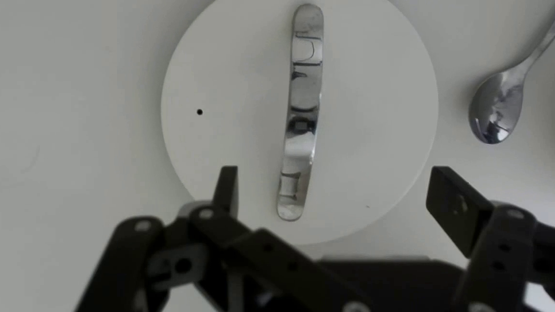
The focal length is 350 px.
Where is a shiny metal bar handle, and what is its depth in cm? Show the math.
Location: (307, 39)
Opposite edges: (292, 220), (311, 4)
Span in pixels = sqrt((311 - 292)**2 + (220 - 4)**2) = 217 px
True span ~ 15.8 cm
Depth = focal length * true span / span in pixels = 350 * 15.8 / 217 = 25.5 cm
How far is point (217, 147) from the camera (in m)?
0.268
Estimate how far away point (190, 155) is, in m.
0.269
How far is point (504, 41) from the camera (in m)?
0.255
